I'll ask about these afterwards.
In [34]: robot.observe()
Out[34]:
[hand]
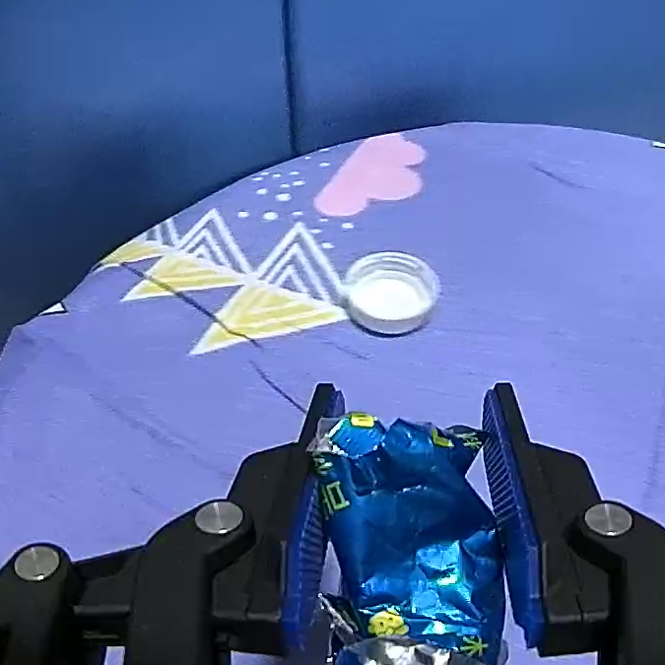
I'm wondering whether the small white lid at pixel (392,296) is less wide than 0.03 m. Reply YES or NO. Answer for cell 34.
NO
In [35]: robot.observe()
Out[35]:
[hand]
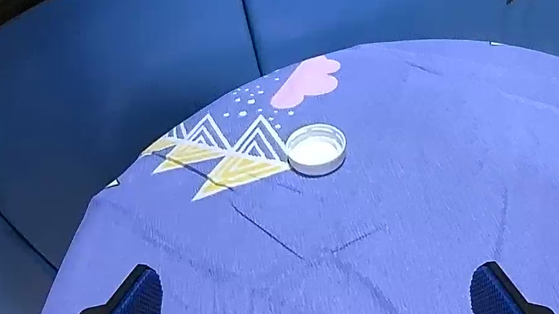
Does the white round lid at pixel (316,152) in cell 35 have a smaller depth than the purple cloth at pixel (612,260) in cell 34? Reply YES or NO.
YES
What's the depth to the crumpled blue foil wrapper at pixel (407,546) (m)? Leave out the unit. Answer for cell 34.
0.084
